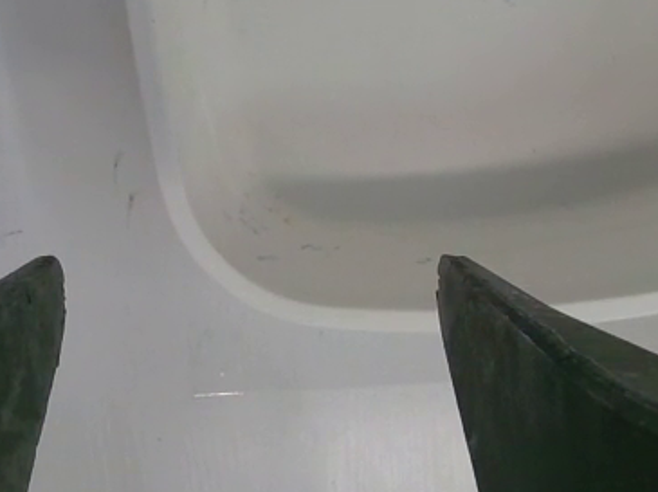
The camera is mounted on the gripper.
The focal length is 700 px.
1. need to line the fingers up with the white tub located at (484,6), which way, left or right?
That's right.
2. Given the gripper's current pointing direction, how far ahead of the fingertips is the white tub located at (484,6)? Round it.
18 centimeters forward.
